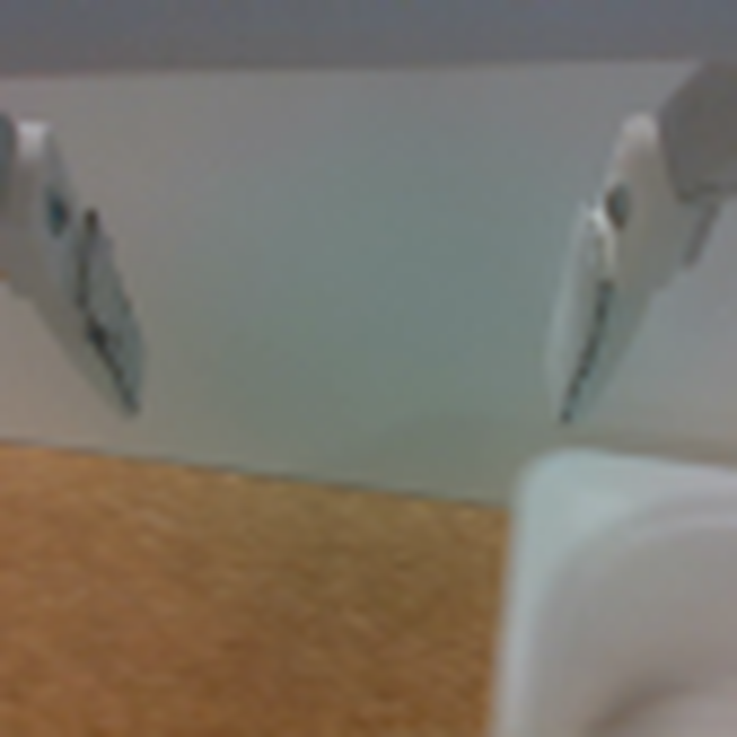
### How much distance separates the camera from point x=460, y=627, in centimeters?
40.4

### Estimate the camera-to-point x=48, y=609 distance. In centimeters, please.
41.8

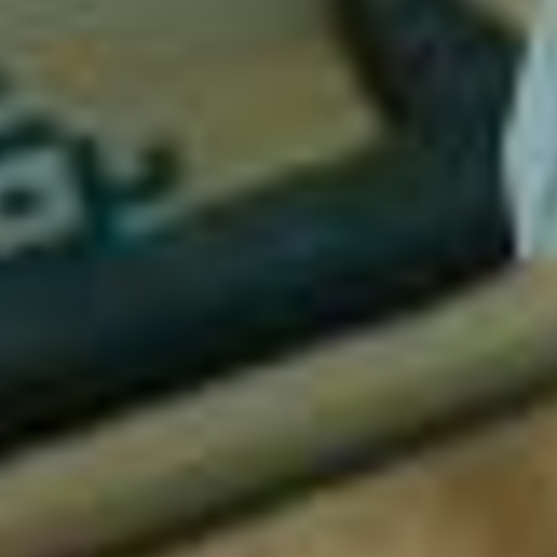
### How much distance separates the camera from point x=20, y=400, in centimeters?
23.1

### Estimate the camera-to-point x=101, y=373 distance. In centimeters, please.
23.4

